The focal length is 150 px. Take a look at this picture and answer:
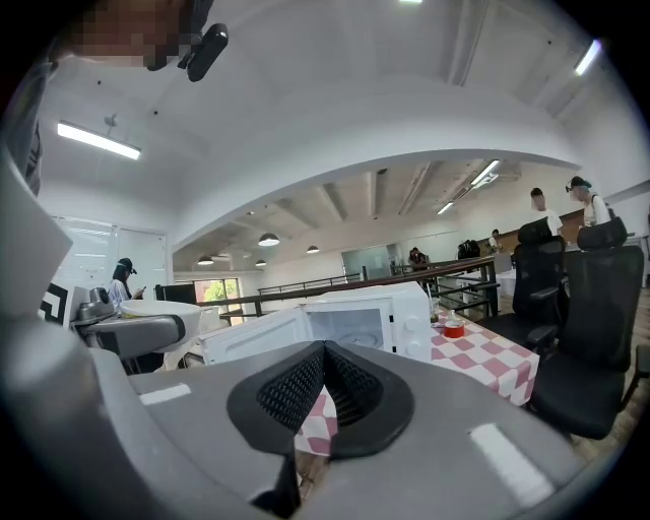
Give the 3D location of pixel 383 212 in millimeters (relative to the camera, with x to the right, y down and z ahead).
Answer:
(2258, -1899, 5659)

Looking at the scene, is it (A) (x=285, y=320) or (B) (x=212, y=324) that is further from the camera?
(B) (x=212, y=324)

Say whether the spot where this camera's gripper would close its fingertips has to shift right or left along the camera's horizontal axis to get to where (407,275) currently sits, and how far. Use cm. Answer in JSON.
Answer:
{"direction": "right", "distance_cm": 75.5}

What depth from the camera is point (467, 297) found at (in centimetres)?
180.4

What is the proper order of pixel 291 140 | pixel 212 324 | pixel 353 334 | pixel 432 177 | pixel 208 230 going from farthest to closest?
1. pixel 432 177
2. pixel 208 230
3. pixel 291 140
4. pixel 212 324
5. pixel 353 334

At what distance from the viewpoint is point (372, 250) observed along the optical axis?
19.439 feet

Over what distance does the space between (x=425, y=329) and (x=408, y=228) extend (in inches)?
236.33

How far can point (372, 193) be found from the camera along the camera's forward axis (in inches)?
179.12

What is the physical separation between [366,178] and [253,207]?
3.388 metres

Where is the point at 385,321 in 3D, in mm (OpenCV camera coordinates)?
(183, 185, 437)

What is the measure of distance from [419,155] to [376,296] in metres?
1.672

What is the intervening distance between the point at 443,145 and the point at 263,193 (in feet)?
6.867

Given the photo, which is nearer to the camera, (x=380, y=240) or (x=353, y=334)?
(x=353, y=334)

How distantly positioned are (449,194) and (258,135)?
19.664 feet

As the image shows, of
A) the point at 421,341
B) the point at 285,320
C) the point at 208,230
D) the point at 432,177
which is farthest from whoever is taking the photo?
the point at 432,177

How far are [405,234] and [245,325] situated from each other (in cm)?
613.9

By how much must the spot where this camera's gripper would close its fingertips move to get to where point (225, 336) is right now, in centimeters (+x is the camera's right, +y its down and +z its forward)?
(-24.1, 13.5, 21.3)

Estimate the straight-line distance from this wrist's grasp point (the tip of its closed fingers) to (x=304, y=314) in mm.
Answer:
492

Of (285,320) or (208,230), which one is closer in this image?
(285,320)

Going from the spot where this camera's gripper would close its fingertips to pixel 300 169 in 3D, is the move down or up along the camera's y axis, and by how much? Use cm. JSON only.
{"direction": "up", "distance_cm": 108.6}

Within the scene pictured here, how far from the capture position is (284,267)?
638.9 cm

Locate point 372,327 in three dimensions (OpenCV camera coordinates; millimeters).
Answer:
(226, 323, 696)

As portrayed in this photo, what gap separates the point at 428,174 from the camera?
3371 mm

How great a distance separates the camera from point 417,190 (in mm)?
4261

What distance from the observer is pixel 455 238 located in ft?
15.792

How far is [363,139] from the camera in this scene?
4.522ft

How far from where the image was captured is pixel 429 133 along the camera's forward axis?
3.895 ft
